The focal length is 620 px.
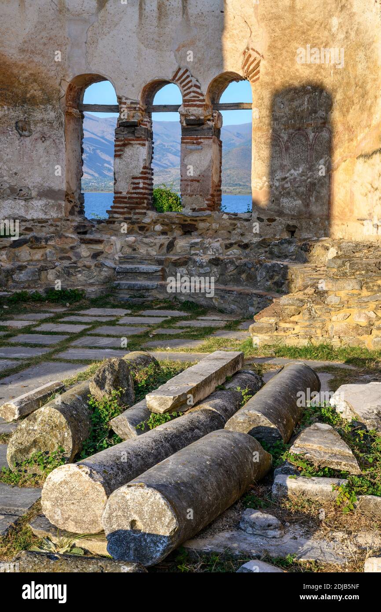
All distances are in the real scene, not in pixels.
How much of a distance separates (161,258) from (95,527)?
8.90 metres

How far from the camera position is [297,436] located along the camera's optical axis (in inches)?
182

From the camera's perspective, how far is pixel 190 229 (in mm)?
12648

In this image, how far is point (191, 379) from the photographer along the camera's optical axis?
199 inches

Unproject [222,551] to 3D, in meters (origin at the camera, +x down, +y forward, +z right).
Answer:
(1.23, 3.10, 0.16)

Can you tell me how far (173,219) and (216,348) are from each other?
5.62m

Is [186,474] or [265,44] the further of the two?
[265,44]

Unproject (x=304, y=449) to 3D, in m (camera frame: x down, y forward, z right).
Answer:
(0.94, 4.04, 0.74)

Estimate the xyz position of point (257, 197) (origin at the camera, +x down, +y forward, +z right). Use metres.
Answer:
(-2.15, 12.27, 1.33)

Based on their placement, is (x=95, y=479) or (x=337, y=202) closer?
(x=95, y=479)

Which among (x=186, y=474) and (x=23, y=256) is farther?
(x=23, y=256)

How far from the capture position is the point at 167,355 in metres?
7.13

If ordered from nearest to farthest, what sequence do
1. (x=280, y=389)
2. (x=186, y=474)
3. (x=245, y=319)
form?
1. (x=186, y=474)
2. (x=280, y=389)
3. (x=245, y=319)

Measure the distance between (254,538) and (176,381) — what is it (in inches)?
76.0

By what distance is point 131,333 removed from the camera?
867 centimetres

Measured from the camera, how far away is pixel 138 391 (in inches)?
218

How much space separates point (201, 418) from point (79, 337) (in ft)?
13.9

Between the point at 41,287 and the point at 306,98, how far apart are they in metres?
6.14

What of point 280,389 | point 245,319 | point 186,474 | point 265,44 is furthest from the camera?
point 265,44

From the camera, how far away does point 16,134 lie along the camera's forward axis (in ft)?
42.0

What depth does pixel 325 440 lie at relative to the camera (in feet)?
13.6

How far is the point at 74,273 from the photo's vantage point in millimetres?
12094
